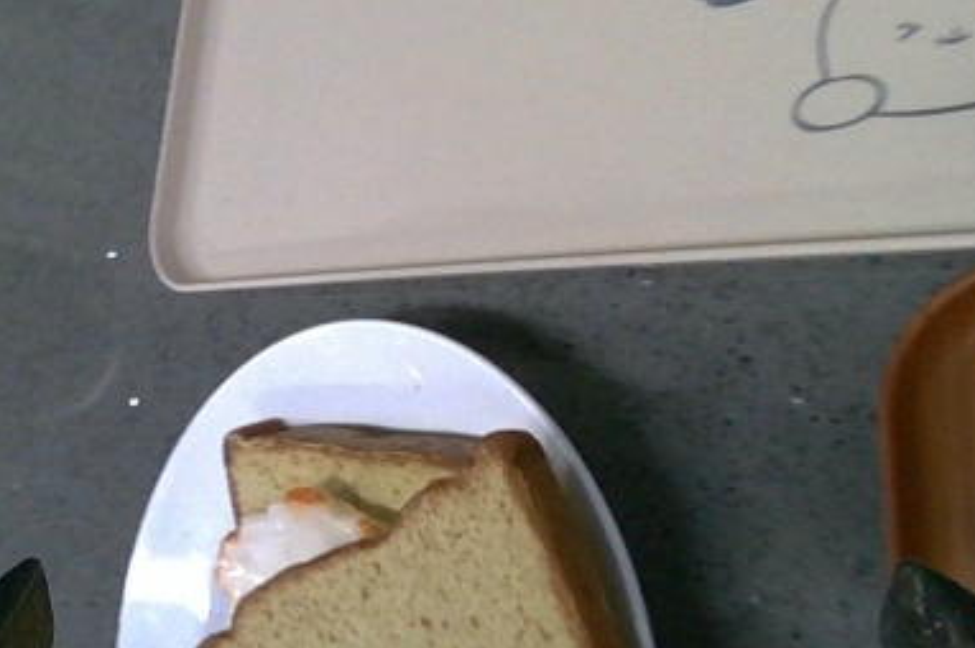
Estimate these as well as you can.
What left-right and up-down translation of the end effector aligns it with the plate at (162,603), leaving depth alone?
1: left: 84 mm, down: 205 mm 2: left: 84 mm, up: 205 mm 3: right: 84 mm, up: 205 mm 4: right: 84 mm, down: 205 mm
1: left: 84 mm, down: 205 mm
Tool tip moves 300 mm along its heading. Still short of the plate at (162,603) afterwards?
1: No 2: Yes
1: No
